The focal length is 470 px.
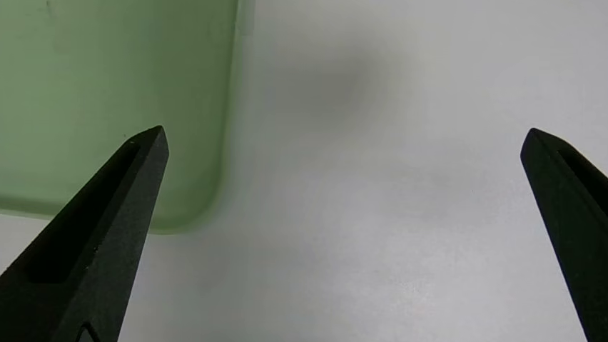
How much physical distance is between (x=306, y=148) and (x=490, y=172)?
0.335 ft

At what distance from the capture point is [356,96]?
256 mm

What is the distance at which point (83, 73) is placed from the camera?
0.844ft

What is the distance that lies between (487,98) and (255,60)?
0.423ft

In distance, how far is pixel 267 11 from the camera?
0.26 m

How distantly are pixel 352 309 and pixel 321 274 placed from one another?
2.6 cm

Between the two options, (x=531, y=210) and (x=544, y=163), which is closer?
(x=544, y=163)

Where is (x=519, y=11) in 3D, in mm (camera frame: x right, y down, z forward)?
(118, -87, 252)

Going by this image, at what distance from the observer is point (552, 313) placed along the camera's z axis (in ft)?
0.84

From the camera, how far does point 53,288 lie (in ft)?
0.24

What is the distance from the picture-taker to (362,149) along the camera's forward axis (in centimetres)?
25.7

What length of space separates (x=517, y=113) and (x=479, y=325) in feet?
0.39

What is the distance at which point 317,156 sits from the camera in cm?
25.7

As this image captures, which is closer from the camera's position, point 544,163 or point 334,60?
point 544,163

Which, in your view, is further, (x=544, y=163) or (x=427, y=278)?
(x=427, y=278)

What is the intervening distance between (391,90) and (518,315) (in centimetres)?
14.3

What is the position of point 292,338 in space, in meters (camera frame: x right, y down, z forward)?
(-0.006, 0.094, 0.262)

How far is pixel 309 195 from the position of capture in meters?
0.26

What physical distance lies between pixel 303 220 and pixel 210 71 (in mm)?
97

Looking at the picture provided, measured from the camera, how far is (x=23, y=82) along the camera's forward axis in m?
0.26

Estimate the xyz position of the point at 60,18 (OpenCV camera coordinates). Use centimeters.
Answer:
(-13.6, -8.5, 25.6)
